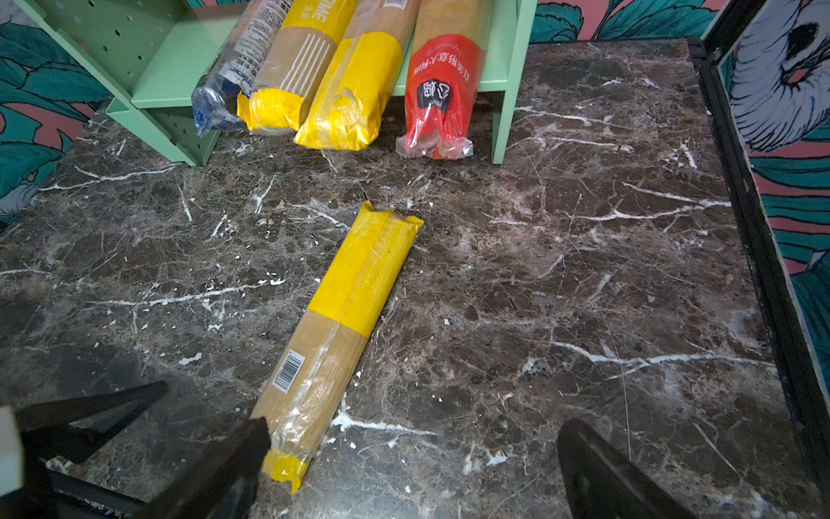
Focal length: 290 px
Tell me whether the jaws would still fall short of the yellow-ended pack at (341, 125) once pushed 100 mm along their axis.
Yes
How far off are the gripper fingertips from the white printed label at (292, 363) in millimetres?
About 264 mm
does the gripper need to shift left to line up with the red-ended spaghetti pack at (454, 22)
No
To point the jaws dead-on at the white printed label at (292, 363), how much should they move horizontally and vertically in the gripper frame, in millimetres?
128 mm to the left; 143 mm down
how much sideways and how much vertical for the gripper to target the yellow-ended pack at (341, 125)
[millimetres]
61 mm to the left; 77 mm up
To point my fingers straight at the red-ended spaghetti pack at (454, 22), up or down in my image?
Up
